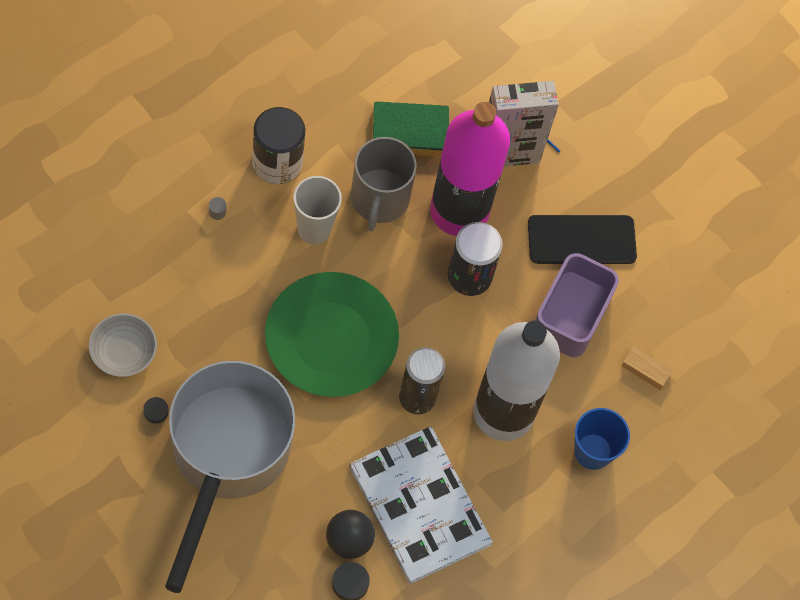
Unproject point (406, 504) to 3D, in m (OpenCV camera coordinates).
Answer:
(0.009, 0.282, 2.871)

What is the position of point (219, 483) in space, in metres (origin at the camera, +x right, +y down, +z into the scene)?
(-0.242, 0.246, 2.788)

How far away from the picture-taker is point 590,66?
10.419ft

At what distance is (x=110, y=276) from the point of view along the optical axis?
117.38 inches

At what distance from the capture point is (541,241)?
10.002 ft

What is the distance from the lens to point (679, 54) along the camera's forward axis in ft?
10.487

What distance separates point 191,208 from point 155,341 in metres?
0.223

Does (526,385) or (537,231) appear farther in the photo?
(537,231)

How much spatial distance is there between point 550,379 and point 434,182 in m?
0.457

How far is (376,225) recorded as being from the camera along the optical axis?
304.6 cm

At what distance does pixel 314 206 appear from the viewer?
301.6cm

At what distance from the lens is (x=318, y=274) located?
2.986 metres

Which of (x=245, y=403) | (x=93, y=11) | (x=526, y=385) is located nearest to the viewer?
(x=526, y=385)

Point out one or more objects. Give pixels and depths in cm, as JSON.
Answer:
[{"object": "cap", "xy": [155, 410], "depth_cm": 289.7}, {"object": "plate", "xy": [332, 334], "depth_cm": 297.1}]

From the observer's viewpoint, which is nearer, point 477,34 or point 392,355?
point 392,355

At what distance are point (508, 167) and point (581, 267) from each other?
200mm

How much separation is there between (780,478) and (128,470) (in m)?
0.916

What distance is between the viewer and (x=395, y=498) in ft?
9.427
